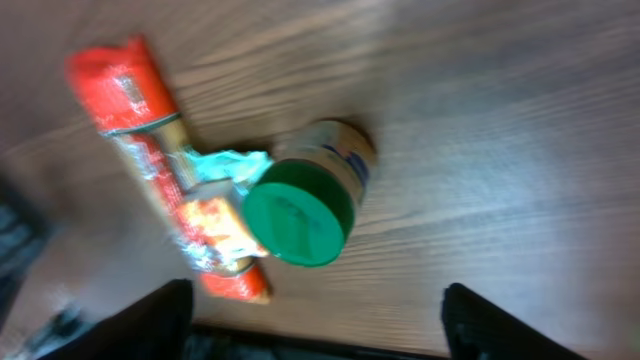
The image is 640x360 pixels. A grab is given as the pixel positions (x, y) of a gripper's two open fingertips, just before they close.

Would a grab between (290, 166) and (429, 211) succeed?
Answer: No

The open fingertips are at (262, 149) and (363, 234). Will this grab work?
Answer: Yes

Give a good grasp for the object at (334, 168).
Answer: [[253, 161], [366, 233]]

